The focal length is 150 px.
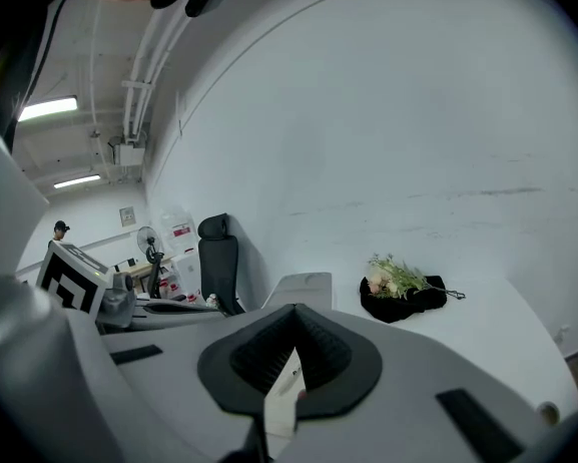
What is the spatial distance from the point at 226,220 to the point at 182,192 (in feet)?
3.055

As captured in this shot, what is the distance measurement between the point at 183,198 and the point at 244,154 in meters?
1.163

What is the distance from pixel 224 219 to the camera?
3.224 ft

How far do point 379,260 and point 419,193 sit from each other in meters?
0.261

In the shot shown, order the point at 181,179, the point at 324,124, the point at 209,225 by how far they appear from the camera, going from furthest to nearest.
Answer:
the point at 181,179 > the point at 209,225 > the point at 324,124

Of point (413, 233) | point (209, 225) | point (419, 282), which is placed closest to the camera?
point (419, 282)

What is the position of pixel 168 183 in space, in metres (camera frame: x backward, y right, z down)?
(-1.795, -1.712, -0.666)

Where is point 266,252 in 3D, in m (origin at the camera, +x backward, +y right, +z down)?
(-0.868, -0.127, 0.119)

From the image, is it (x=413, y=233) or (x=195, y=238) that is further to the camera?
(x=195, y=238)

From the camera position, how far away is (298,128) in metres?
0.573

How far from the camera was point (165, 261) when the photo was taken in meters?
1.649

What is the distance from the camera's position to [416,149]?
35.6 cm

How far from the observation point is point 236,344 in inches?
2.49

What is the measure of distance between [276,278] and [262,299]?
0.284 meters

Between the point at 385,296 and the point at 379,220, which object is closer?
the point at 385,296

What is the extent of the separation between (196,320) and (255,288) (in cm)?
97.0

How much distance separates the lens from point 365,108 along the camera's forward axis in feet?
1.333

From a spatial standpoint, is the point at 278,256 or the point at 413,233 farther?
the point at 278,256

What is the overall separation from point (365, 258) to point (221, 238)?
84.8cm

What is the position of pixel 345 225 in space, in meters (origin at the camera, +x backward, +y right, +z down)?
(-0.566, 0.218, -0.021)

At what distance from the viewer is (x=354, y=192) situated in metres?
0.515

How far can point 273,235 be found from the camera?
0.799 meters

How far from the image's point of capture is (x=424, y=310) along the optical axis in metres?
0.304
